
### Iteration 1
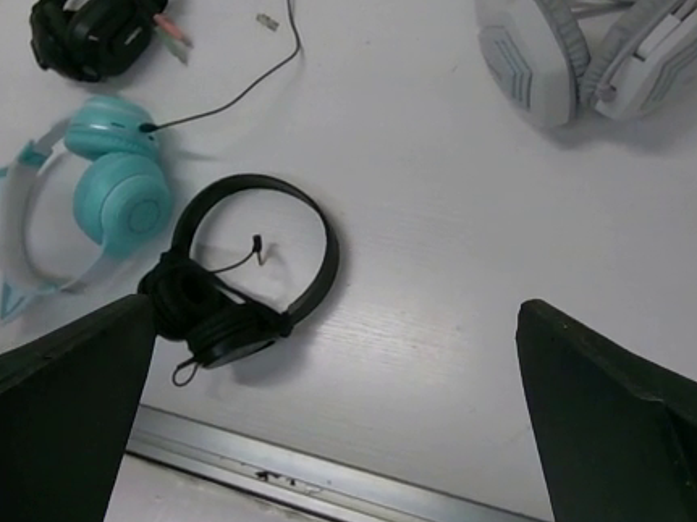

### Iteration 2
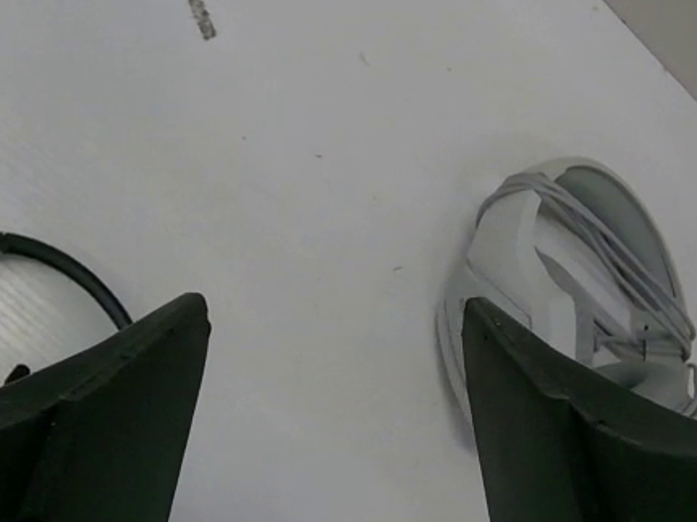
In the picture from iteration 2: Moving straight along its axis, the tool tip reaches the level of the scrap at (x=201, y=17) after 282mm.
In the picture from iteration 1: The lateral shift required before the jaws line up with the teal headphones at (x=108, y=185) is 207mm to the left.
